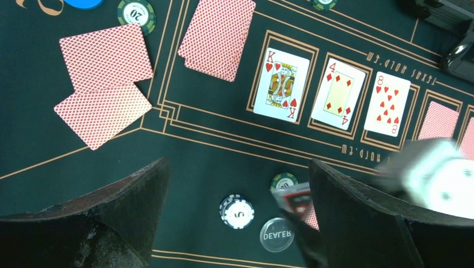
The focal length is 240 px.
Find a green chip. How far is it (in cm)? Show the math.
Location: (283, 181)
Edges: (272, 182), (295, 178)
Apparent size = √((295 − 272)² + (182 − 178)²) = 23 px
Real size ≈ 3.4 cm
Depth = focal length × real size / apparent size = 240 × 3.4 / 23 = 35.5 cm
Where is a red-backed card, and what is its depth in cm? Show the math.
Location: (99, 111)
Edges: (73, 130), (134, 84)
Apparent size = √((134 − 73)² + (130 − 84)²) = 76 px
Real size ≈ 8.8 cm
Depth = focal length × real size / apparent size = 240 × 8.8 / 76 = 27.8 cm
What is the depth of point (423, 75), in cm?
37.3
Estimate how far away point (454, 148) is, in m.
0.13
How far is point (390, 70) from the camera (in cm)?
35.8
